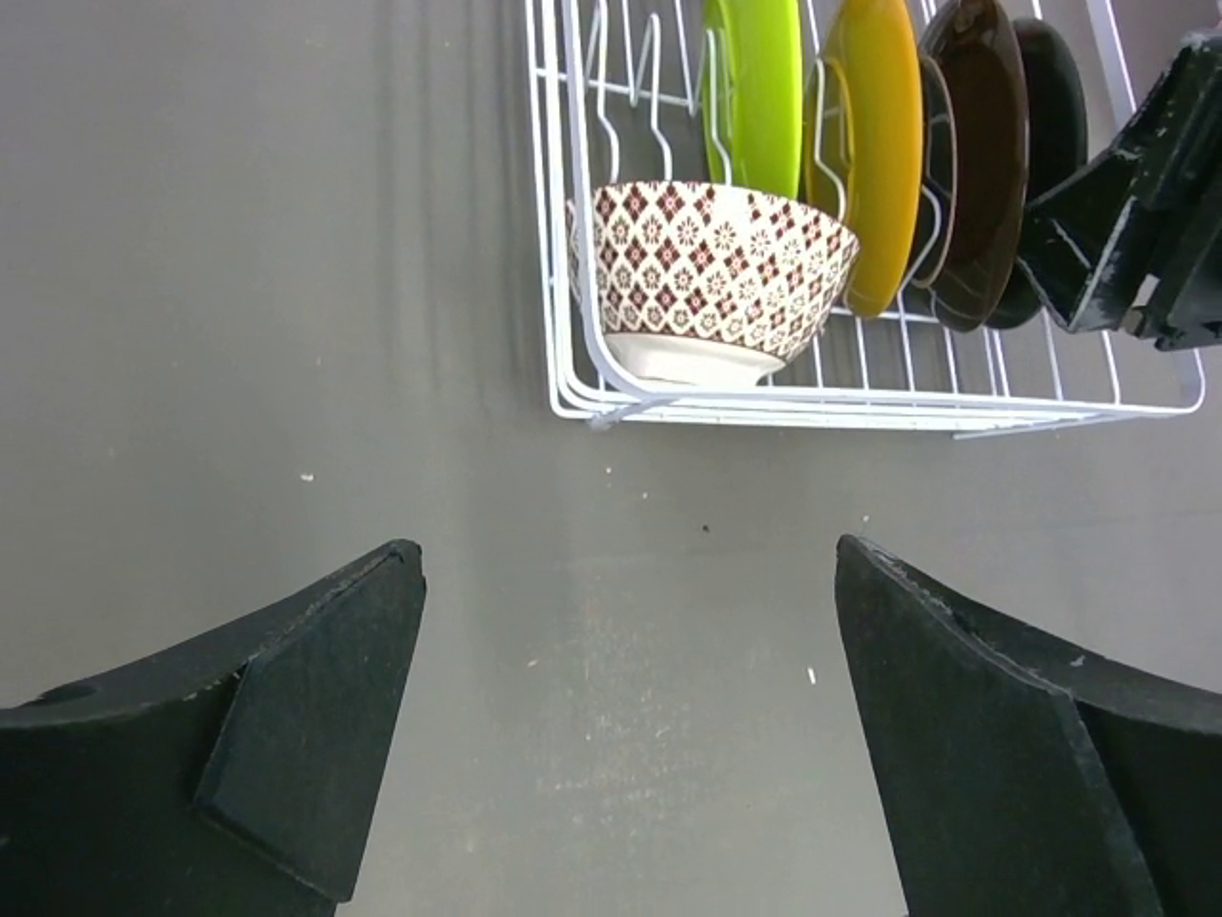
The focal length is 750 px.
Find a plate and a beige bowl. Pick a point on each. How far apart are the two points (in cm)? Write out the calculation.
Plate: at (871, 46), depth ~ 28.8 cm
Beige bowl: at (722, 277), depth ~ 25.1 cm
Difference in the image plane ~ 11.8 cm
Depth difference = 28.8 - 25.1 = 3.7 cm
Total distance = sqrt(difference in the image plane**2 + depth difference**2) = sqrt(11.8**2 + 3.7**2) = 12.4 cm
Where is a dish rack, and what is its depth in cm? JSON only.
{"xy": [617, 67], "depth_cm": 40.0}
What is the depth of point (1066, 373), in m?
0.491
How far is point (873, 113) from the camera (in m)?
0.289
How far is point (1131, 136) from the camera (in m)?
0.254
